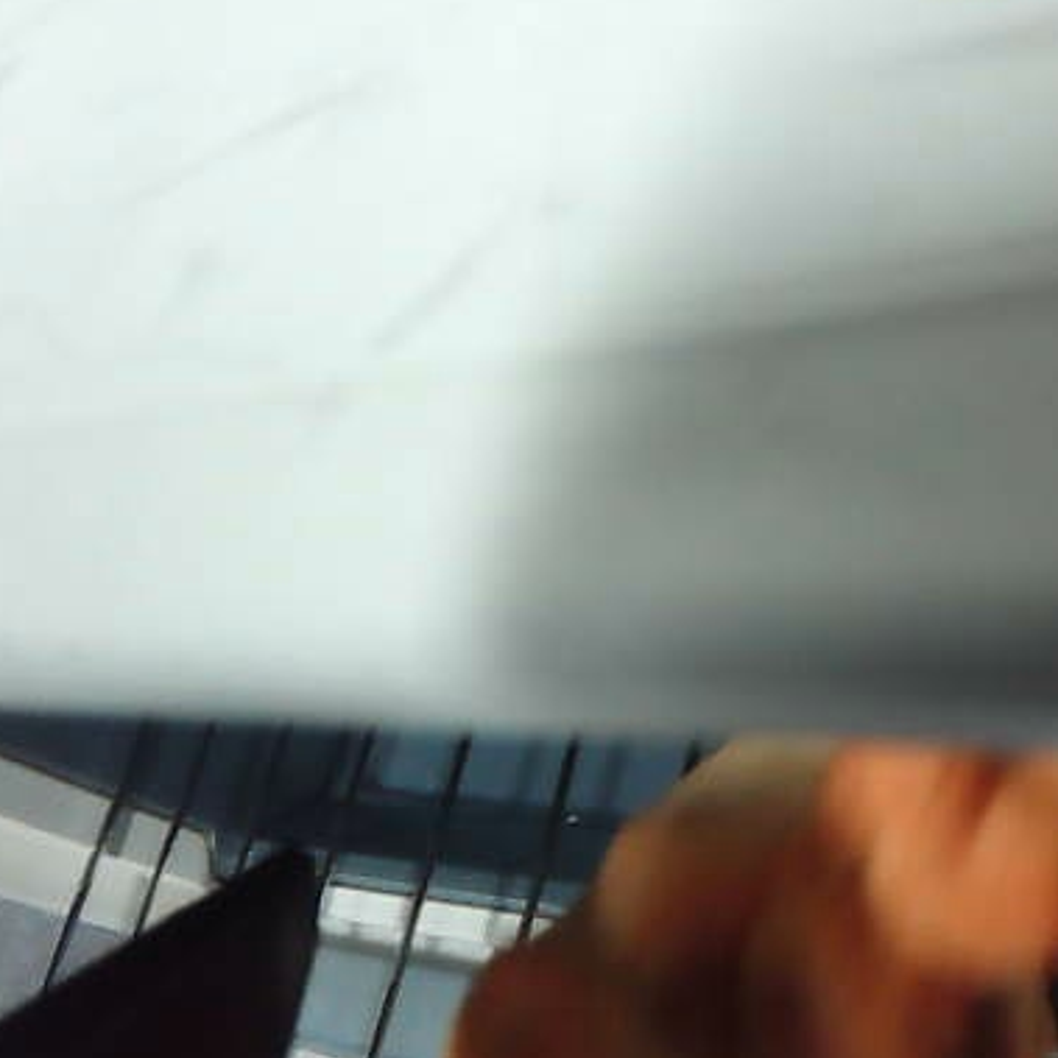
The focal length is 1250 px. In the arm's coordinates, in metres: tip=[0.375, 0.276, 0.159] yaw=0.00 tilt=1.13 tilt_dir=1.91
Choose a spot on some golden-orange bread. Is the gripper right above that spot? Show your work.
Golden-orange bread: at (763, 1028)
Going straight down, the gripper lands at: (682, 881)
Error right in the picture ≈ 0.013 m
Error up in the picture ≈ -0.018 m
Picture right, in the arm's axes = (cos(yaw), sin(yaw)) = (cos(0.00), sin(0.00)) = (1.000, 0.000)
Picture up, in the arm's axes = (-sin(yaw), cos(yaw)) = (0.000, 1.000)
Move = error right × picture right + error up × picture up = 0.013 × (1.000, 0.000) + (-0.018) × (0.000, 1.000) = (0.013, -0.018) m
New position = tip + move = (0.375, 0.276) + (0.013, -0.018) = (0.388, 0.258) m
Length of the move = √(0.013² + (-0.018)²) = 0.022 m
Lined up (within 0.02 m)? 0.022 ≥ 0.02, so no
